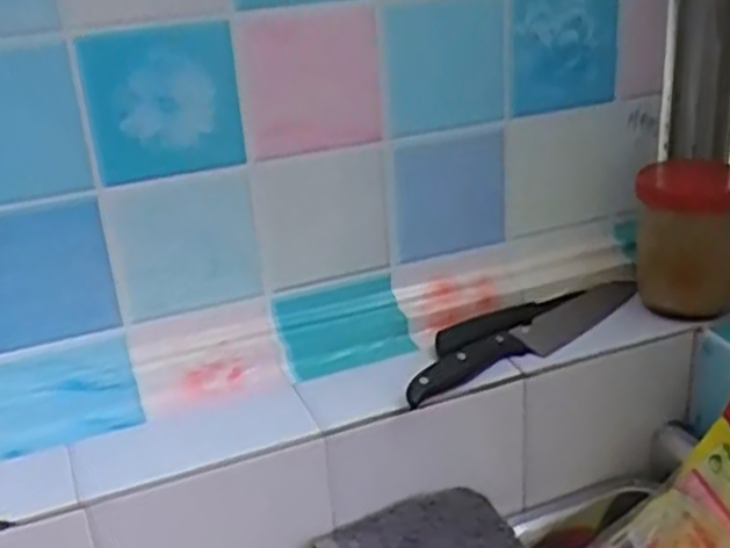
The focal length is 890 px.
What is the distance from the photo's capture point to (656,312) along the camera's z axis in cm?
68.7

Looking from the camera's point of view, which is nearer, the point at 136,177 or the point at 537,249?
the point at 136,177

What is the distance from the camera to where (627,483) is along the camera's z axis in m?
0.68

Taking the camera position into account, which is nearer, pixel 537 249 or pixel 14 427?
pixel 14 427

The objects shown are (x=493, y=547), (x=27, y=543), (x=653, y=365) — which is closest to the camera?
(x=27, y=543)

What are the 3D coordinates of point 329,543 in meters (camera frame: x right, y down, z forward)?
(-0.024, 0.177, 0.587)

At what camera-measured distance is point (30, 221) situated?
56.1 cm

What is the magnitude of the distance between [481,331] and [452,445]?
0.288 ft

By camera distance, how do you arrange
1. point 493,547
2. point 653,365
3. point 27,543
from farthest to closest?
point 653,365, point 493,547, point 27,543

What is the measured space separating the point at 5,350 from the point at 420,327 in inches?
11.21

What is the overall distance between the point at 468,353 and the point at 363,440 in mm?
95

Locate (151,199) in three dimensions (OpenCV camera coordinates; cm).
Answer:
(-13.6, -4.8, 57.4)

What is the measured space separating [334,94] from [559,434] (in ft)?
0.96

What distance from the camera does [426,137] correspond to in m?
0.64

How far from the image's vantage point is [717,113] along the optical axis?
0.70 metres

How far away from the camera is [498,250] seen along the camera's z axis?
695 millimetres

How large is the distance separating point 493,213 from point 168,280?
0.819ft

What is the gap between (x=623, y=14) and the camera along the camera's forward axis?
67.2 centimetres

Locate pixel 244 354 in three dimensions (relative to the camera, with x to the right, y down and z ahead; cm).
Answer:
(-8.5, 5.7, 63.3)

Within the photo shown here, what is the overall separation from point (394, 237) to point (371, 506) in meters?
0.19

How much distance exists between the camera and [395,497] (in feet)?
2.00

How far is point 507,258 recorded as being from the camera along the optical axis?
2.289 feet

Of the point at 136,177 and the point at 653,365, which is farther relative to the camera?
the point at 653,365
